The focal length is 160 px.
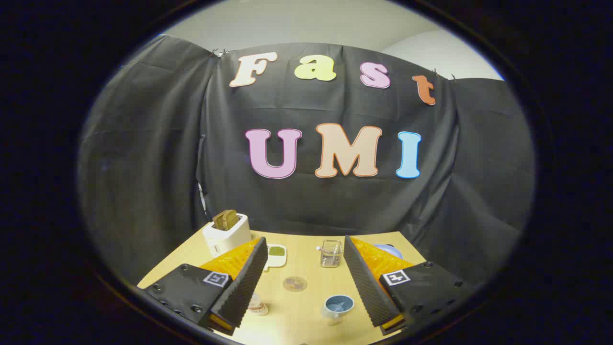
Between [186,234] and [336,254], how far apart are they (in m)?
0.895

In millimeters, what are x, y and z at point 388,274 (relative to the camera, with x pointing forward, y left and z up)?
(66, -44, -63)

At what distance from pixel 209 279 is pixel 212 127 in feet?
3.165

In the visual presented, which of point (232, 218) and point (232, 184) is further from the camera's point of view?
point (232, 184)

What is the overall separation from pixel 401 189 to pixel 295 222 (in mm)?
687

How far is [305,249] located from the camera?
2.086 ft

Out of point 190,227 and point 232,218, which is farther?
point 190,227

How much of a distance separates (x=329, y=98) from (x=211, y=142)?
724 mm

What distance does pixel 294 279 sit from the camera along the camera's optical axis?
44.6 cm

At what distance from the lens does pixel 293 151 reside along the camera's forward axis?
0.794m

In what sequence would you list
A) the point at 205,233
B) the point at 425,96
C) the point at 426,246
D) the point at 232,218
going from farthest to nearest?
1. the point at 426,246
2. the point at 425,96
3. the point at 232,218
4. the point at 205,233

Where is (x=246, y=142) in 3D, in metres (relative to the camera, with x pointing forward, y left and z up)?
(0.784, 0.348, 0.224)

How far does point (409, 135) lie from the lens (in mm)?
785

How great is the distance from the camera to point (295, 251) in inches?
24.20

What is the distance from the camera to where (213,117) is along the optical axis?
73.9cm

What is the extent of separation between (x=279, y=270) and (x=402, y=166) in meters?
0.888

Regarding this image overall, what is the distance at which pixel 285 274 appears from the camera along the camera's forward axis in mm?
470

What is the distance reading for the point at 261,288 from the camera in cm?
38.1

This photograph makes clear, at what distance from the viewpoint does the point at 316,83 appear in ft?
2.329

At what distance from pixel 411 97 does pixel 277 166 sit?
3.223 feet

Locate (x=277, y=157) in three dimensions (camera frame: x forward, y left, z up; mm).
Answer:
(802, 175, 124)

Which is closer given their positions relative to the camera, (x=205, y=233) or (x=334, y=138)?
(x=205, y=233)

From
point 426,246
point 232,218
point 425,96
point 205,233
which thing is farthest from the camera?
point 426,246
